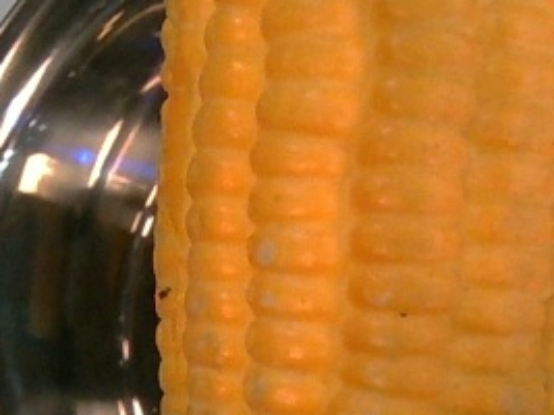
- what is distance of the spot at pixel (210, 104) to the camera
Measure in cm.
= 7.3
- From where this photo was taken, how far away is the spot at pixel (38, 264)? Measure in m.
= 0.301
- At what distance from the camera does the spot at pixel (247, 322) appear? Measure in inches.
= 2.7
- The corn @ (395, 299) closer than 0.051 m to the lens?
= no
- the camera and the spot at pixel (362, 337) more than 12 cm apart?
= no
